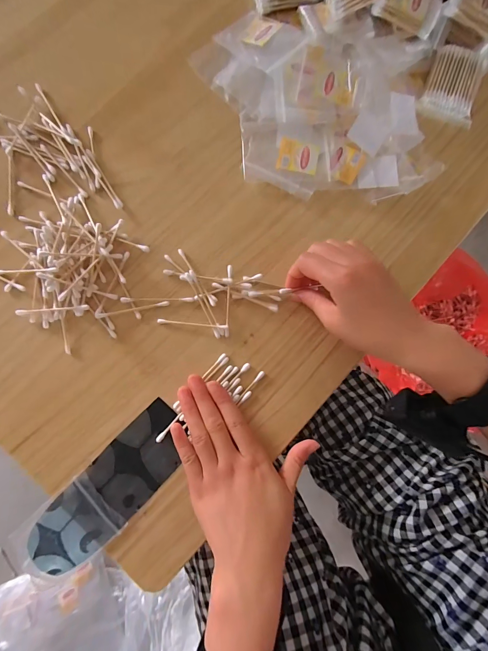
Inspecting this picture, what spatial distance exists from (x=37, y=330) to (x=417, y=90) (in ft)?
1.60

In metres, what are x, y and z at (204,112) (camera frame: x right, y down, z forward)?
(-0.043, -0.231, 0.344)

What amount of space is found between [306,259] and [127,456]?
0.24 metres

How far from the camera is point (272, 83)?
34.1 centimetres

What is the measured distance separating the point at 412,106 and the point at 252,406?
37.7 centimetres

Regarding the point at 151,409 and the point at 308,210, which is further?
the point at 308,210

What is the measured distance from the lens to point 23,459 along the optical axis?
28.6 cm

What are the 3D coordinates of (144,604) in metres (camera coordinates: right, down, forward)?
(-0.205, 0.574, 0.656)

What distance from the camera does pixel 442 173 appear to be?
0.35 metres

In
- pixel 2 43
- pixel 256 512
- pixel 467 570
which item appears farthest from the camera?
pixel 2 43

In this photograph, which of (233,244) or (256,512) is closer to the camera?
(256,512)

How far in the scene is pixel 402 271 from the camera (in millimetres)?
336

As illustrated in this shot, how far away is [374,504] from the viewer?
13.13 inches

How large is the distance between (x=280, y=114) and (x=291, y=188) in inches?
3.14

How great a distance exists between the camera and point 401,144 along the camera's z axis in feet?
1.17

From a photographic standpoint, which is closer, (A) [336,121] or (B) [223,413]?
(B) [223,413]

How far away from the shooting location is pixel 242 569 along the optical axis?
237mm

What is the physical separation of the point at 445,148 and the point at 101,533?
0.53m

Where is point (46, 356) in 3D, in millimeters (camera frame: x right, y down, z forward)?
(-185, 30, 298)

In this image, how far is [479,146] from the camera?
1.198 feet

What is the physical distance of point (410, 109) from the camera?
35.6 cm

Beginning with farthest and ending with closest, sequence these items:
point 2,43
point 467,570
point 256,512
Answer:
point 2,43
point 467,570
point 256,512

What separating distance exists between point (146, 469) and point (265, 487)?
0.364 feet
